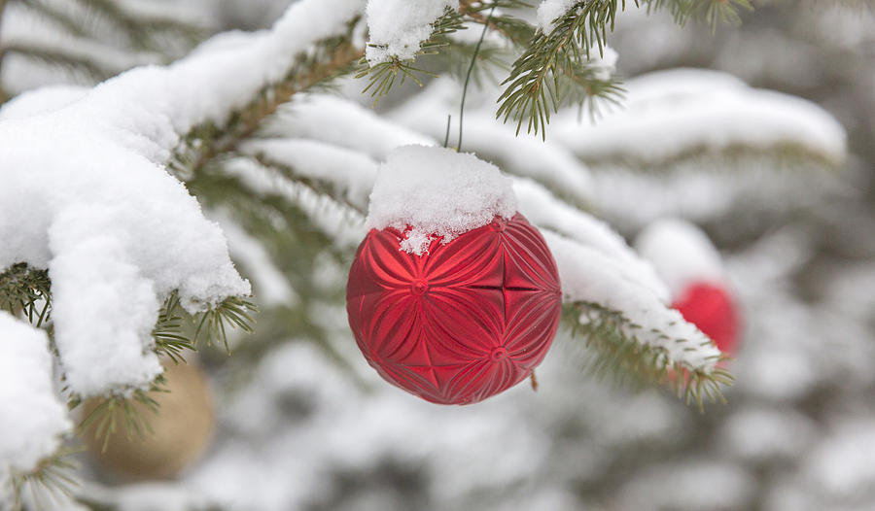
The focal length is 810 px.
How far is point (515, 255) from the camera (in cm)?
26.2
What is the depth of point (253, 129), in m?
0.330
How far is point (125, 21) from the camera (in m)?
0.440
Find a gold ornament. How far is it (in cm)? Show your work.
Location: (165, 425)
Edges: (104, 467), (210, 392)
Size in pixels = sqrt((210 - 104)^2 + (467 - 392)^2) = 130 px
Physical size ≈ 7.5 cm
Distance = focal length * physical size / size in pixels = 810 * 7.5 / 130 = 46.7 cm
